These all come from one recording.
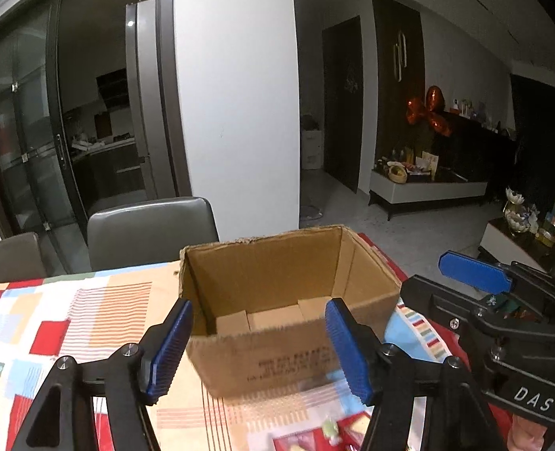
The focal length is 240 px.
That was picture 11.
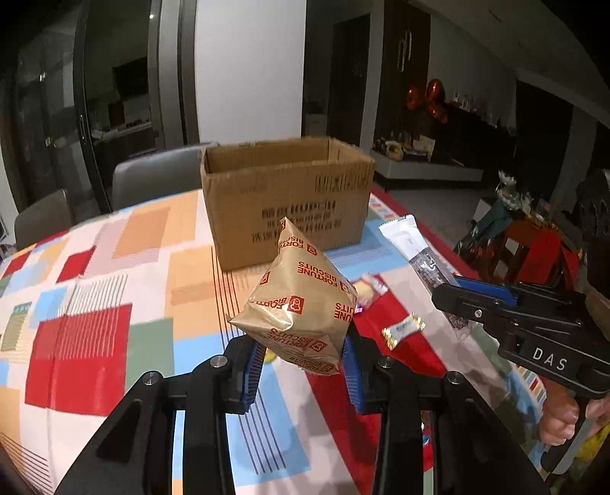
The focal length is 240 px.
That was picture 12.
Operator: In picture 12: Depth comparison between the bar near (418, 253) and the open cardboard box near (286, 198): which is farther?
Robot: The open cardboard box
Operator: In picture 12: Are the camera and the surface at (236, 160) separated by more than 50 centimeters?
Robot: No
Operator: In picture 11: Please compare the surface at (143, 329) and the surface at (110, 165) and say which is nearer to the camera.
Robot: The surface at (143, 329)
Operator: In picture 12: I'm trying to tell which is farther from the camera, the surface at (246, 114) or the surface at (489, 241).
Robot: The surface at (246, 114)
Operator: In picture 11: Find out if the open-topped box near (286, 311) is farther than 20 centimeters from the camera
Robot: Yes
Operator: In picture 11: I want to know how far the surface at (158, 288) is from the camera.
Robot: Approx. 44 centimeters
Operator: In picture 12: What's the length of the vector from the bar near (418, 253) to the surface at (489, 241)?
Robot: Approx. 49 centimeters
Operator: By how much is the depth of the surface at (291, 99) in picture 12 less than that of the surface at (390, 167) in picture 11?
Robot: 92 centimeters
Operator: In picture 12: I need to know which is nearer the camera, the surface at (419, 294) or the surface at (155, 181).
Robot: The surface at (419, 294)
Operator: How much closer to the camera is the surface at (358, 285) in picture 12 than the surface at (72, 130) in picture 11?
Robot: 212 centimeters
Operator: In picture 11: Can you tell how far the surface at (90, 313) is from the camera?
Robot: Approx. 36 centimeters
